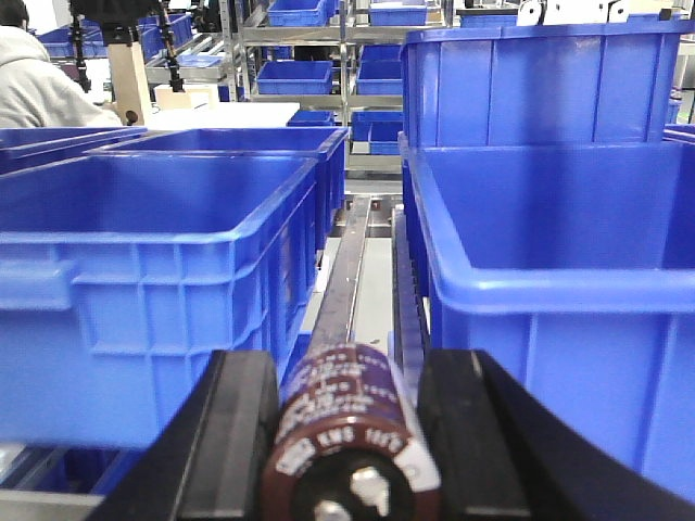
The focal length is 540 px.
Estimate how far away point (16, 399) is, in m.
0.370
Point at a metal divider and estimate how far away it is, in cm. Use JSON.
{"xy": [359, 261], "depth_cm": 75.0}
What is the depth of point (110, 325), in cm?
34.3
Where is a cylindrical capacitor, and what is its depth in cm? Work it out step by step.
Position in the image: (350, 441)
Edges: (277, 431), (420, 431)
Apparent span = 420 - 277 = 143 px
Real span: about 2.5 cm
Depth = focal length * real span / apparent span = 540 * 2.5 / 143 = 9.4 cm
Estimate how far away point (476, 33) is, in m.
0.640
